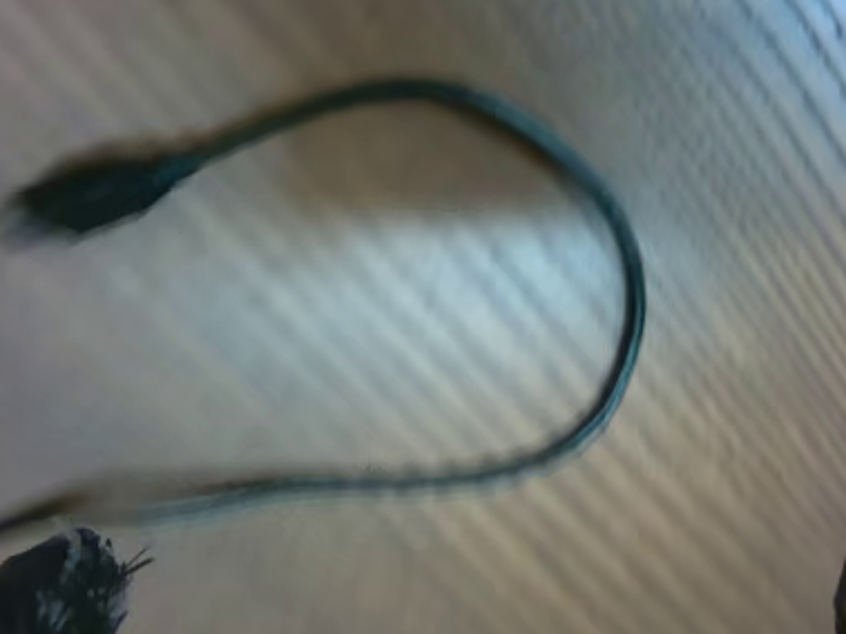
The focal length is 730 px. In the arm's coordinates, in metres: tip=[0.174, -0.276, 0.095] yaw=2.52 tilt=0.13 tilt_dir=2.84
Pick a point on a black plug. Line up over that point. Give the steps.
Black plug: at (97, 193)
Going straight down, the gripper lands at: (444, 292)
Offset right in the picture ≈ -0.081 m
Offset up in the picture ≈ 0.028 m
Picture right, in the arm's axes = (cos(yaw), sin(yaw)) = (cos(2.52), sin(2.52)) = (-0.813, 0.582)
Picture up, in the arm's axes = (-sin(yaw), cos(yaw)) = (-0.582, -0.813)
Move = offset right × picture right + offset up × picture up = -0.081 × (-0.813, 0.582) + 0.028 × (-0.582, -0.813) = (0.050, -0.070) m
Goal = tip + move = (0.174, -0.276) + (0.050, -0.070) = (0.224, -0.346) m
Distance to move = √(0.050² + (-0.070)²) = 0.086 m
Lined up to begin with (within 0.02 m)? 0.086 ≥ 0.02, so no
